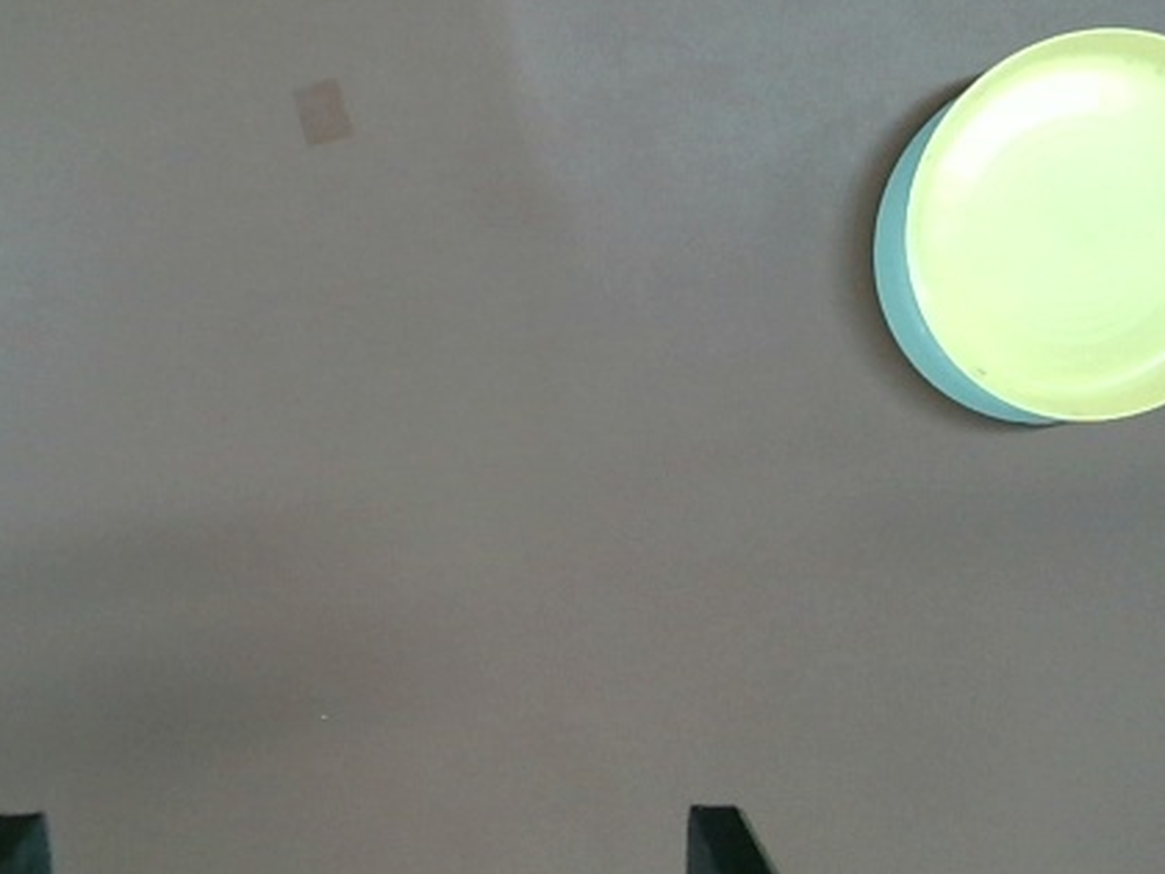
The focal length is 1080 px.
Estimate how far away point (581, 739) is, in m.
0.581
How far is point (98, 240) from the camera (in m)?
0.550
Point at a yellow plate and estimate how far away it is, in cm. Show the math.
Pixel: (1097, 223)
Opposite edges: (1084, 31), (1084, 423)
Apparent span = 423 - 31 = 392 px
Actual span ≈ 18.4 cm
Distance from the camera = focal length × actual span / apparent span = 1080 × 18.4 / 392 = 50.7 cm
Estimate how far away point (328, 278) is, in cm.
55.1
